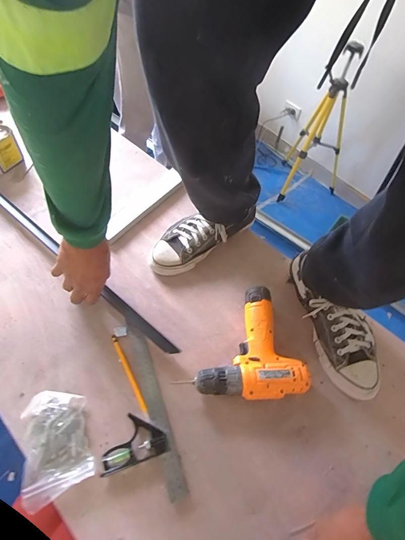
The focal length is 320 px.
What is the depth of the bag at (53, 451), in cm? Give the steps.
Edge pixels: (47, 390), (45, 506)
Real size parallel to the image plane: about 17.0 cm
Apparent size = sqrt((47 - 45)^2 + (506 - 390)^2) = 116 px
Depth = focal length * real size / apparent size = 320 * 17.0 / 116 = 46.9 cm
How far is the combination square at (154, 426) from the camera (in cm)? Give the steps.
Edge pixels: (121, 327), (172, 502)
Real size parallel to the image plane: about 28.8 cm
Apparent size = sqrt((172 - 121)^2 + (502 - 327)^2) = 182 px
Depth = focal length * real size / apparent size = 320 * 28.8 / 182 = 50.6 cm
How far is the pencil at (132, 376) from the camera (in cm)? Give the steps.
Edge pixels: (112, 335), (148, 417)
Real size parallel to the image plane: about 15.2 cm
Apparent size = sqrt((148 - 112)^2 + (417 - 335)^2) = 90 px
Depth = focal length * real size / apparent size = 320 * 15.2 / 90 = 54.0 cm
